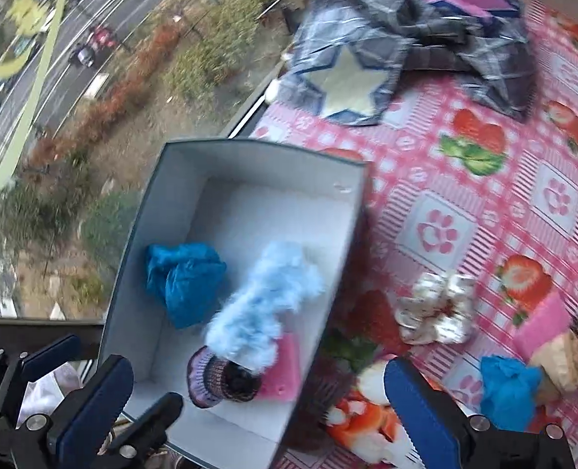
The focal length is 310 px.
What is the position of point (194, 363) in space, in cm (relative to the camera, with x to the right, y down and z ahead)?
(-9.5, 13.0, 27.9)

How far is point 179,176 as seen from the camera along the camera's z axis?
0.321 m

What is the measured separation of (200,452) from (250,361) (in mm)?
101

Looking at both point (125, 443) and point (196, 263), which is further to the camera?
point (196, 263)

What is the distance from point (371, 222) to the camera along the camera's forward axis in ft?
1.028

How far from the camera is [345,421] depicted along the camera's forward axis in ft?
0.697

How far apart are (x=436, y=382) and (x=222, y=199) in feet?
1.035

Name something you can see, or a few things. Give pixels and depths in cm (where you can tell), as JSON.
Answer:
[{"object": "star", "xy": [347, 85], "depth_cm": 33.9}, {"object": "pink patterned tablecloth", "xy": [552, 190]}, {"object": "white polka-dot bow", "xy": [438, 311], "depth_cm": 24.7}]

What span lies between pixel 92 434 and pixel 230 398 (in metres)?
0.203

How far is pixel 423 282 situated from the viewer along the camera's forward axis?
0.252 m

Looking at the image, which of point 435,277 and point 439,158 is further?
point 439,158

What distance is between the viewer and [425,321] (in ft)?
0.820

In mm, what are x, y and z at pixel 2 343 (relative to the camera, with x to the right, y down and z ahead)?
(-624, 219, 411)

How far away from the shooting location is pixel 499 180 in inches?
11.10

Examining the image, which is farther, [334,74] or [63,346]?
[334,74]

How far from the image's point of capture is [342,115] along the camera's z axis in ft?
1.140

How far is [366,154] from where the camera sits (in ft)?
1.091

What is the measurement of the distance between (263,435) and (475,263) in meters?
0.292
